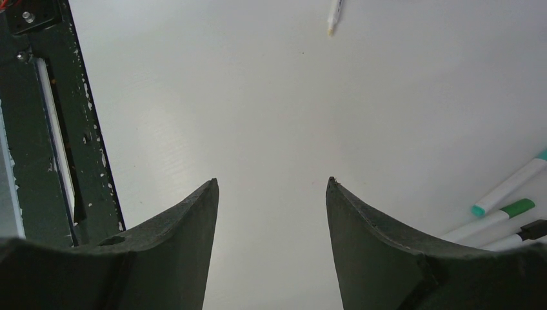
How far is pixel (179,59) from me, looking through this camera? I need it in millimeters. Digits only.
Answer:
361
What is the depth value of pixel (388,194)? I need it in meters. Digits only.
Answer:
0.31
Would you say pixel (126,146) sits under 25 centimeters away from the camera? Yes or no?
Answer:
no
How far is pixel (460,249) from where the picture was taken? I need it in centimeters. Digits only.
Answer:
7
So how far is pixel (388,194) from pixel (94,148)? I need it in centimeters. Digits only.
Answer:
36
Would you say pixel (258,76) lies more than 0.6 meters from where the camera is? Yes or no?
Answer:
no
